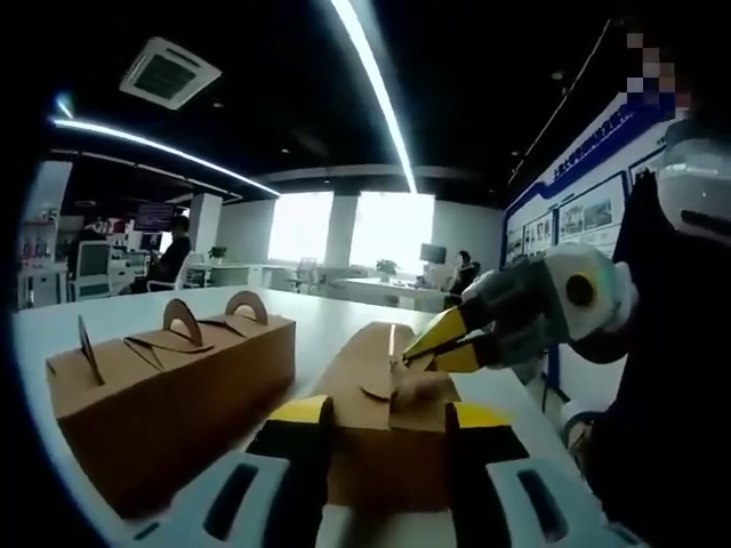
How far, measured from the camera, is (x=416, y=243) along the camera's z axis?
15.778 feet

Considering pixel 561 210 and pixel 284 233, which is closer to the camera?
pixel 561 210

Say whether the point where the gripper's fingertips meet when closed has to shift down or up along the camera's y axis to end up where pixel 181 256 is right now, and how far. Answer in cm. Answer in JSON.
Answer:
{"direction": "up", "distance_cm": 39.8}

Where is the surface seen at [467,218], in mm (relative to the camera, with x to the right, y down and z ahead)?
(1739, -1580, 4649)

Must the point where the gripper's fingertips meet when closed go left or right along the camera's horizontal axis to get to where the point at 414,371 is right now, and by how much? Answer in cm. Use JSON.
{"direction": "right", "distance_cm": 2.4}

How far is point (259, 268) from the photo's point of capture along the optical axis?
4099 mm

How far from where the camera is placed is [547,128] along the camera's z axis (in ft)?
6.036

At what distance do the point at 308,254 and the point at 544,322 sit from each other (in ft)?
17.329

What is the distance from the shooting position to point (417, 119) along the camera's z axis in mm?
2436

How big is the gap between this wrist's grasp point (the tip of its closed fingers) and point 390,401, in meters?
0.014

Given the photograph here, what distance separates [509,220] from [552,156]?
195.6cm

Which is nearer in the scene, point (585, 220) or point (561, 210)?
point (585, 220)

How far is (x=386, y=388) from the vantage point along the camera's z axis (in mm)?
144

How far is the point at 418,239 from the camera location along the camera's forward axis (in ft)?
15.746

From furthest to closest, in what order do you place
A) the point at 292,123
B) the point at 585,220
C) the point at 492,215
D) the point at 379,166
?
the point at 492,215 → the point at 379,166 → the point at 292,123 → the point at 585,220

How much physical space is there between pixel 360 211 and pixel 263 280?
2.445m

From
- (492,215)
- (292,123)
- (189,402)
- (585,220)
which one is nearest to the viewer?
(189,402)

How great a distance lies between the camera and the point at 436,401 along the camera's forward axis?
0.134 m

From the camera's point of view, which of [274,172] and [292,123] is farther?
[274,172]

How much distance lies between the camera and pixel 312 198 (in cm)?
503.5

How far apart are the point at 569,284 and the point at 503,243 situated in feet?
16.156

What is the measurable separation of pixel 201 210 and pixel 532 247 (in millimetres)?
6839

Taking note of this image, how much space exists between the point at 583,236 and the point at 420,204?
356.1 centimetres

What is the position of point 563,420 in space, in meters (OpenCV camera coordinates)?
(0.402, 0.282, 0.374)

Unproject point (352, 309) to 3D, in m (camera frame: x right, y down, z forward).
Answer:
(-0.115, 0.056, 0.873)

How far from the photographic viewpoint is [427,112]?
2256 millimetres

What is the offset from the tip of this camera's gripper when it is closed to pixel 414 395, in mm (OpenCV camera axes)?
(21, 12, 15)
